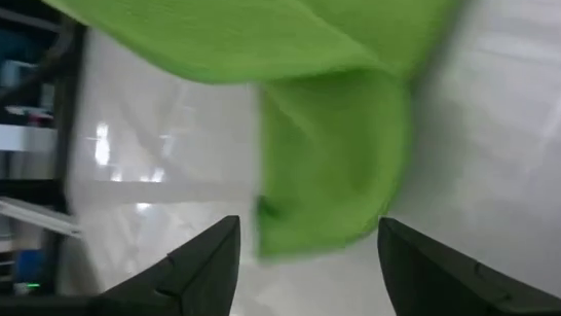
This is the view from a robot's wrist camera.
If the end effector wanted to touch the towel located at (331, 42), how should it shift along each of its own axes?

Right 0.3 in, up 2.2 in and forward 1.5 in

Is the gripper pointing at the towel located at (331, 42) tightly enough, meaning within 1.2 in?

No

